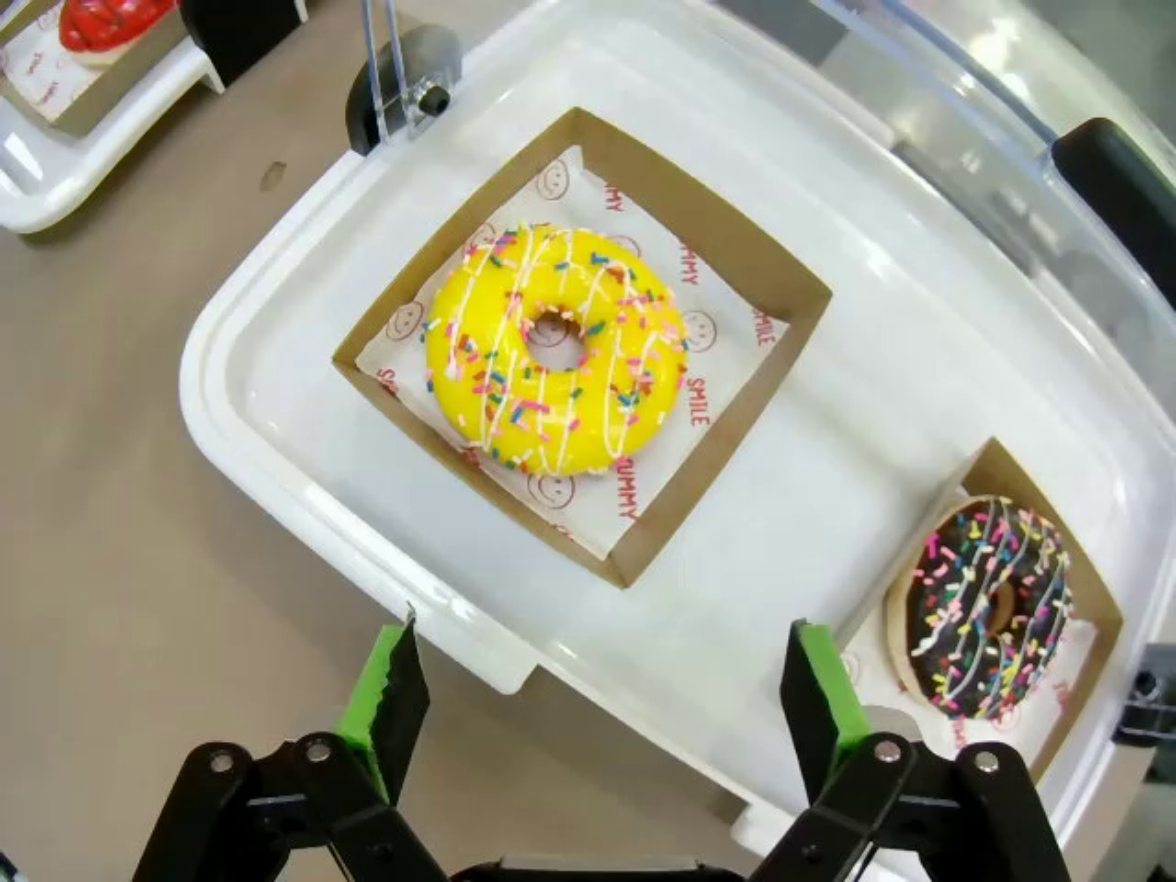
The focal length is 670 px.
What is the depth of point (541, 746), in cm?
23.8
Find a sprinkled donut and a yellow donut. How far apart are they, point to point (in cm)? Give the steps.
Sprinkled donut: pixel (978, 616), depth ~ 22.3 cm
Yellow donut: pixel (544, 421), depth ~ 21.7 cm
Gap in the image plane ~ 18.1 cm
Depth gap = 22.3 - 21.7 = 0.6 cm
Distance = sqrt(gap in the image plane**2 + depth gap**2) = sqrt(18.1**2 + 0.6**2) = 18.1 cm
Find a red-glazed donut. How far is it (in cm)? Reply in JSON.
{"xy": [96, 26], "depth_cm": 22.5}
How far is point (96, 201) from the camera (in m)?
0.245
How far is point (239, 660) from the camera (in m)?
0.227
